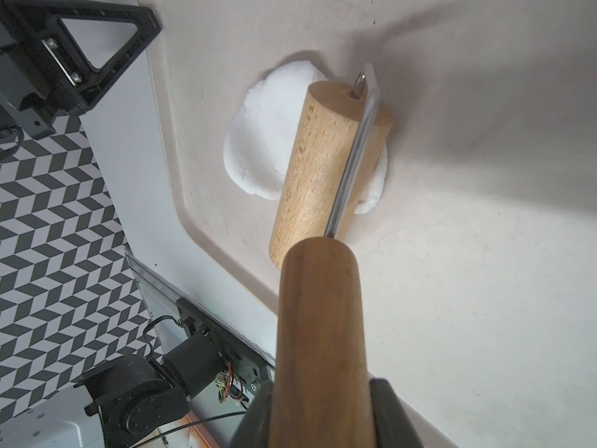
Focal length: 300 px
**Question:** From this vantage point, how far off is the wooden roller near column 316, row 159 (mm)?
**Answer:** 132 mm from the camera.

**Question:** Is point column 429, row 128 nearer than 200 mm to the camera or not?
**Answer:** yep

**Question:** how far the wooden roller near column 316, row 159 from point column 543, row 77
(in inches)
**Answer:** My estimate is 3.3 in.

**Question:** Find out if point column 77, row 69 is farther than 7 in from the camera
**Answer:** yep

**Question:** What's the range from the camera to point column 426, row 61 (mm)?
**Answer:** Its depth is about 119 mm.

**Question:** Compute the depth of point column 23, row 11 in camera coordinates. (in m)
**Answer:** Its depth is about 0.194 m.

